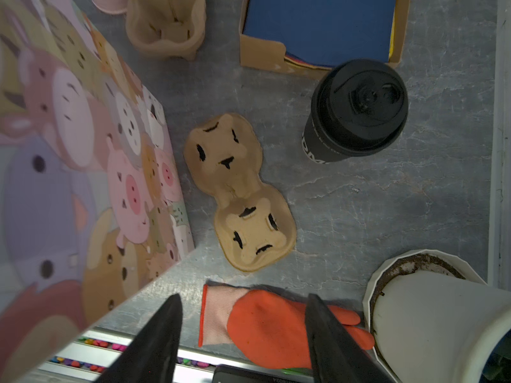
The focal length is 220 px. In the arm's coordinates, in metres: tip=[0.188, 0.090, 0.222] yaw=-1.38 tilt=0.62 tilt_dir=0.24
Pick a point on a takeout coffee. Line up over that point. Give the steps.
Takeout coffee: at (355, 109)
Where the gripper would land: (246, 251)
Offset right in the picture ≈ 0.100 m
Offset up in the picture ≈ 0.126 m
Picture right, in the arm's axes = (cos(yaw), sin(yaw)) = (cos(-1.38), sin(-1.38)) = (0.190, -0.982)
Picture up, in the arm's axes = (-sin(yaw), cos(yaw)) = (0.982, 0.190)
Move = offset right * picture right + offset up * picture up = 0.100 * (0.190, -0.982) + 0.126 * (0.982, 0.190) = (0.143, -0.074) m
Target = tip + move = (0.188, 0.090) + (0.143, -0.074) = (0.331, 0.016) m
Distance to move = sqrt(0.143^2 + (-0.074)^2) = 0.161 m
Already lined up (within 0.02 m)? 0.161 >= 0.02, so no
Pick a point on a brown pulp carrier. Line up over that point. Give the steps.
Brown pulp carrier: at (238, 192)
Where the gripper would land: (246, 251)
Offset right in the picture ≈ -0.009 m
Offset up in the picture ≈ 0.069 m
Picture right, in the arm's axes = (cos(yaw), sin(yaw)) = (cos(-1.38), sin(-1.38)) = (0.190, -0.982)
Picture up, in the arm's axes = (-sin(yaw), cos(yaw)) = (0.982, 0.190)
Move = offset right * picture right + offset up * picture up = -0.009 * (0.190, -0.982) + 0.069 * (0.982, 0.190) = (0.066, 0.022) m
Target = tip + move = (0.188, 0.090) + (0.066, 0.022) = (0.254, 0.112) m
Distance to move = sqrt(0.066^2 + 0.022^2) = 0.070 m
Already lined up (within 0.02 m)? 0.070 >= 0.02, so no
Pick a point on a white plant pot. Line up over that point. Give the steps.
White plant pot: at (430, 315)
Where the gripper would land: (246, 251)
Offset right in the picture ≈ 0.176 m
Offset up in the picture ≈ -0.051 m
Picture right, in the arm's axes = (cos(yaw), sin(yaw)) = (cos(-1.38), sin(-1.38)) = (0.190, -0.982)
Picture up, in the arm's axes = (-sin(yaw), cos(yaw)) = (0.982, 0.190)
Move = offset right * picture right + offset up * picture up = 0.176 * (0.190, -0.982) + (-0.051) * (0.982, 0.190) = (-0.017, -0.183) m
Target = tip + move = (0.188, 0.090) + (-0.017, -0.183) = (0.171, -0.093) m
Distance to move = sqrt((-0.017)^2 + (-0.183)^2) = 0.184 m
Already lined up (within 0.02 m)? 0.184 >= 0.02, so no
